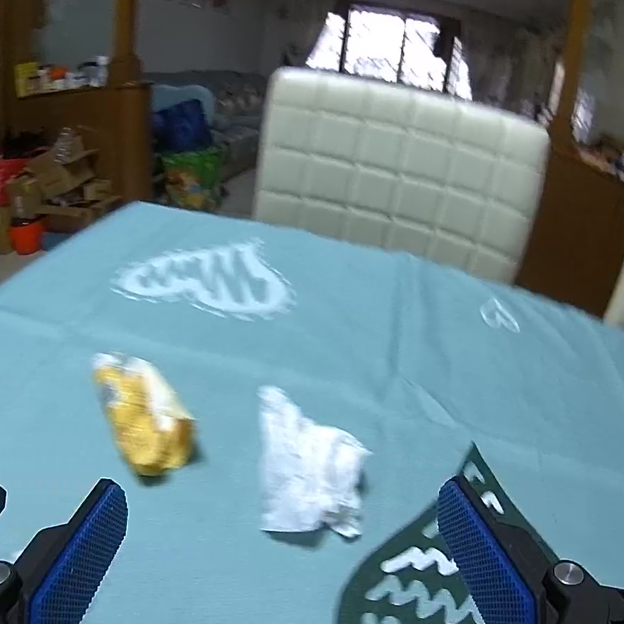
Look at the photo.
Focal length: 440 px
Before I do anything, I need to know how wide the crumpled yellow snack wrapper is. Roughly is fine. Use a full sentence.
For the crumpled yellow snack wrapper, the width is 4 cm.
